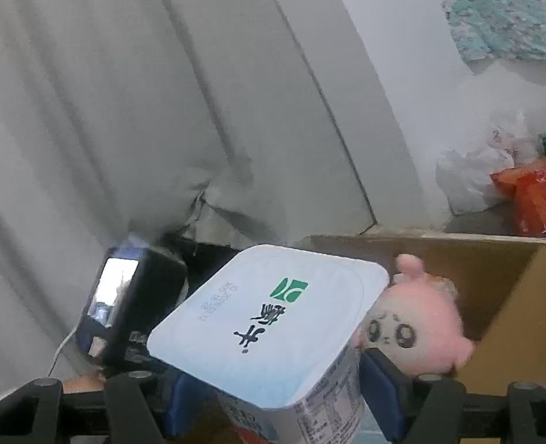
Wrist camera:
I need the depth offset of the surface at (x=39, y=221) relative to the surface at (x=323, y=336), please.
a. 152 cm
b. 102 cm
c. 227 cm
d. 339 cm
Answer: b
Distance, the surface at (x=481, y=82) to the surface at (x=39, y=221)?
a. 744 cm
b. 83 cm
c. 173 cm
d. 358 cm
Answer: c
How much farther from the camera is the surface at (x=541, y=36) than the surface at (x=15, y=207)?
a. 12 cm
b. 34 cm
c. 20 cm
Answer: c
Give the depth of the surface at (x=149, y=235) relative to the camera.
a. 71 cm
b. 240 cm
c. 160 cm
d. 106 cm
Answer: c
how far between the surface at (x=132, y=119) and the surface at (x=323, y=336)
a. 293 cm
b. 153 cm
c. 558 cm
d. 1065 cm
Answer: b
